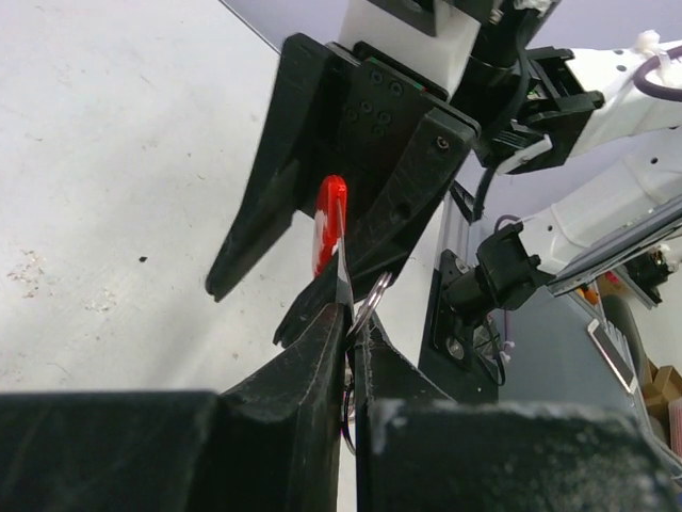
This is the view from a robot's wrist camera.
The distance between the lens and pixel (675, 250) is 1.349 metres.
Measured from the camera, the closer of pixel (270, 63) and pixel (64, 225) is pixel (64, 225).
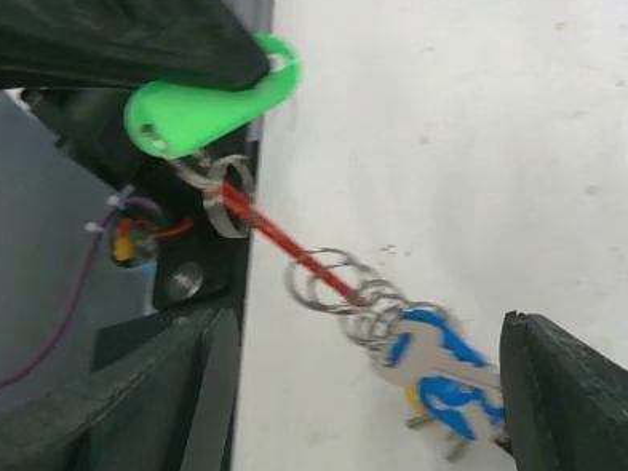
The distance between the lens and pixel (195, 205) is 0.536 metres.
Measured from the camera, the closer of pixel (619, 380) and pixel (453, 463) is pixel (619, 380).
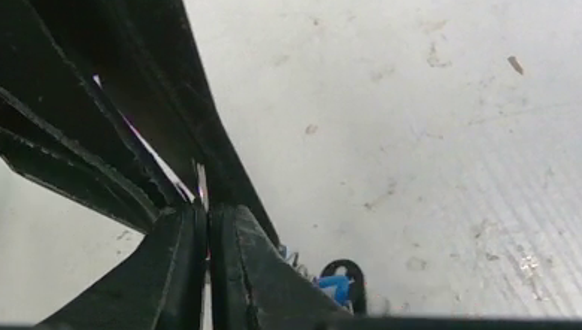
The distance between the lens and pixel (58, 294) is 0.388 metres.
Measured from the camera, the closer of pixel (539, 87) and pixel (84, 76) is pixel (84, 76).
